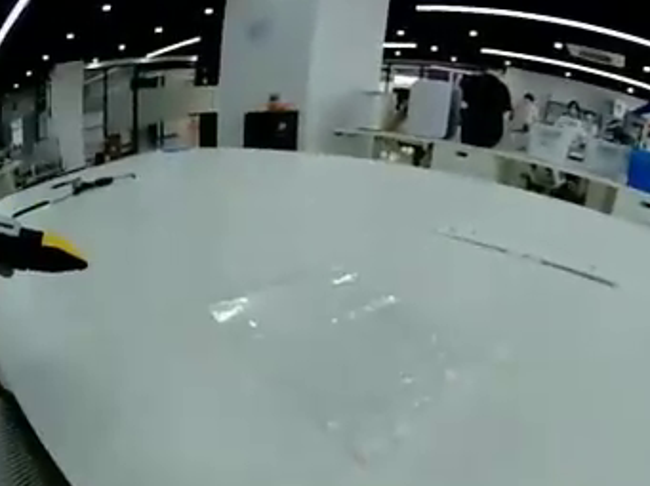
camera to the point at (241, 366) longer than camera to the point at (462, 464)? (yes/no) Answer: Yes.
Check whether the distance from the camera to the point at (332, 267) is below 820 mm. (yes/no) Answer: Yes.
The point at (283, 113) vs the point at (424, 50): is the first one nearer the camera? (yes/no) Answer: Yes.
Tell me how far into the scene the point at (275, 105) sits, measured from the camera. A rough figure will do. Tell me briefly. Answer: The estimated depth of the point at (275, 105) from the camera is 2967 mm.
